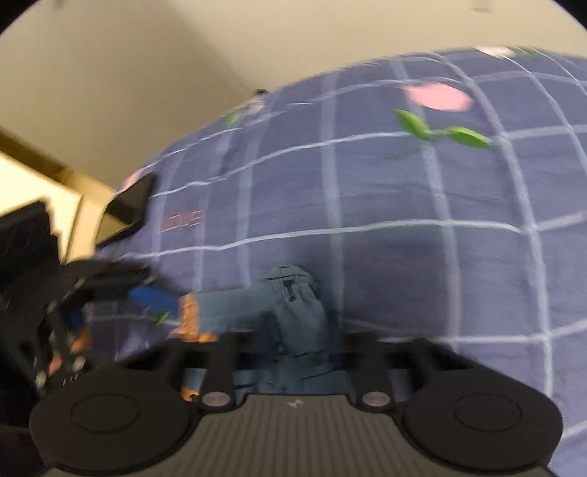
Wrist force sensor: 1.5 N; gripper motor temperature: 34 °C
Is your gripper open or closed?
The gripper looks open, with its two dark fingertips apart.
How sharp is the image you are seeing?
The image is rather soft and blurry, especially around the edges.
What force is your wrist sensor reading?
1.5 N
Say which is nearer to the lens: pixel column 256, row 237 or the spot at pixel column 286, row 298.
Going with the spot at pixel column 286, row 298.
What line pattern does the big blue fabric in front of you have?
A white grid pattern
